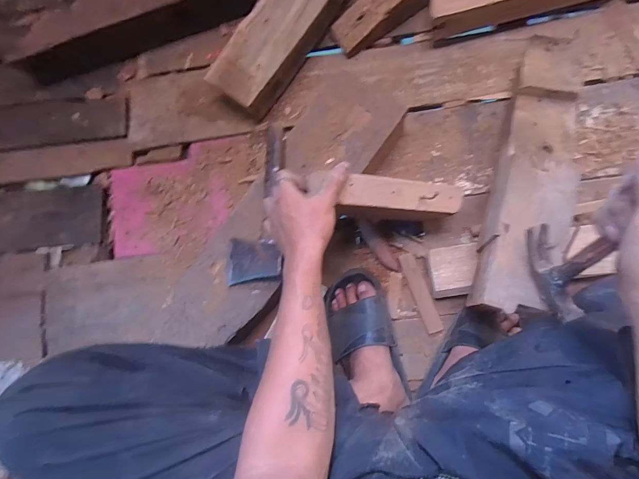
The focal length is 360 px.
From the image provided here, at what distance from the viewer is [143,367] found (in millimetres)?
399

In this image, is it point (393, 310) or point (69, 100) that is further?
point (69, 100)

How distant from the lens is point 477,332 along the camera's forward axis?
0.538 metres

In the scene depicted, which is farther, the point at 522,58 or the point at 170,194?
the point at 170,194

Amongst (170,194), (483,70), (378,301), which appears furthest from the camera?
(170,194)

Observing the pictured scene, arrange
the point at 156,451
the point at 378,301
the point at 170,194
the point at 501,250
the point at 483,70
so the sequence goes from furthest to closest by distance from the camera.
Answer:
the point at 170,194 → the point at 483,70 → the point at 378,301 → the point at 501,250 → the point at 156,451

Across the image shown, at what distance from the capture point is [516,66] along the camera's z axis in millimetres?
640

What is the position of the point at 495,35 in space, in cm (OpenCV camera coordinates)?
(33.6, -38.4, 67.3)

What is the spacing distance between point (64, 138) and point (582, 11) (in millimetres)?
1061

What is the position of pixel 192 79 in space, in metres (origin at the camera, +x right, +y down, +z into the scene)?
(-0.250, -0.319, 0.763)

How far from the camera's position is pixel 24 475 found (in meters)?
0.327

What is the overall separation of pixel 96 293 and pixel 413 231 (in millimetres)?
629

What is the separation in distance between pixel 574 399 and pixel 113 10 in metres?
0.954

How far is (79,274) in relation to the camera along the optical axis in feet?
2.509

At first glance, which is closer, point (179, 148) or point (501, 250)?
point (501, 250)

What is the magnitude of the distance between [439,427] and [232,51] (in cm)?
65.8

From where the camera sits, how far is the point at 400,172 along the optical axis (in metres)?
0.686

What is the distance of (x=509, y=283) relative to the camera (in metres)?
0.462

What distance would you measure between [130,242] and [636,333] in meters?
0.804

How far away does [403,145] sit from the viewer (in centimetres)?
66.9

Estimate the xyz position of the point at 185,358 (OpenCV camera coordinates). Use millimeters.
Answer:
(-160, 145, 438)

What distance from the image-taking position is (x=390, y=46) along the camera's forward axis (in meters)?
0.730

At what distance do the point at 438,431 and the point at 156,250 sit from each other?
24.00 inches
